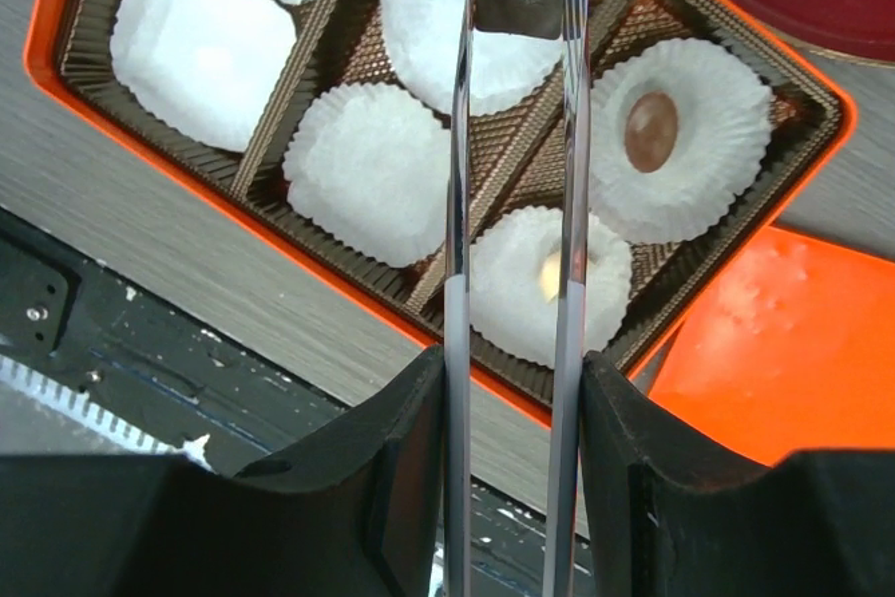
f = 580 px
Q1. Would the orange lid at <843, 350> have to move leftward in the picture to reach its centre? Return JSON.
A1. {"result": "yes"}

Q2. Turn this photo upside down. Is the gripper then to the left or right of the orange lid at <843, 350>? Return JSON.
A2. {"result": "right"}

